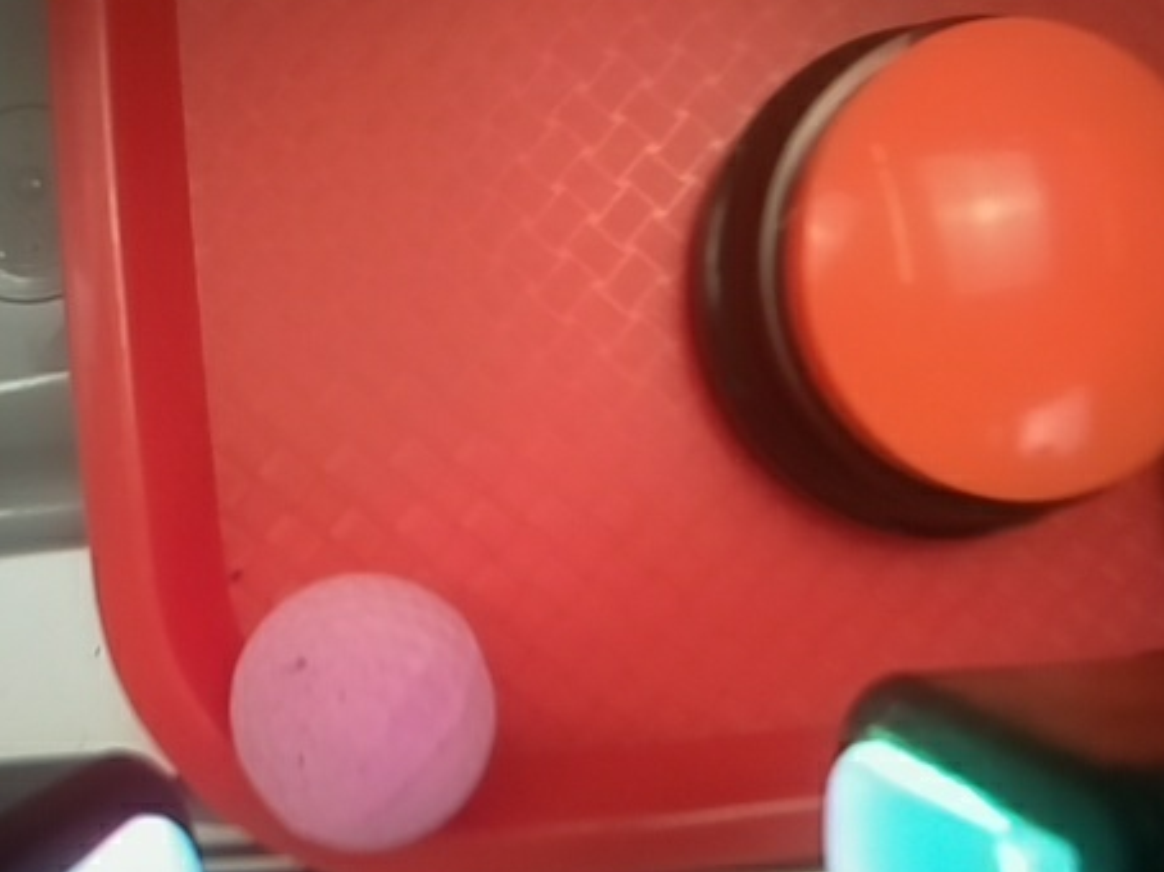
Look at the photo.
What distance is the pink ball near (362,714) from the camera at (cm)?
12.5 cm.
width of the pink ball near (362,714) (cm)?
4.1 cm.
